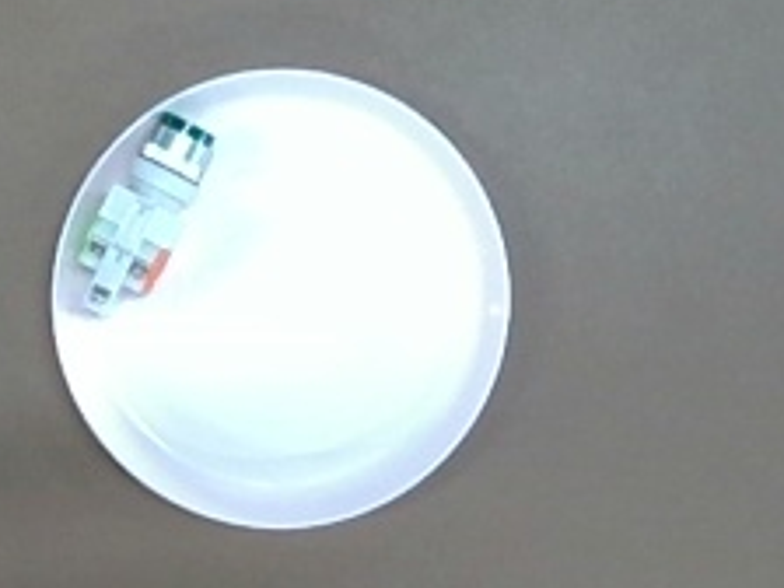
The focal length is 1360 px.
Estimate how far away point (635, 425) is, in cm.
56.9
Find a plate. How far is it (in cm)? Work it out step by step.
Location: (306, 362)
Edge pixels: (54, 299), (509, 299)
Span in pixels = 509 - 54 = 455 px
Real span ≈ 18.5 cm
Depth = focal length × real span / span in pixels = 1360 × 18.5 / 455 = 55.3 cm
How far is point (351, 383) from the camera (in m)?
0.566
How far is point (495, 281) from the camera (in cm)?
55.0
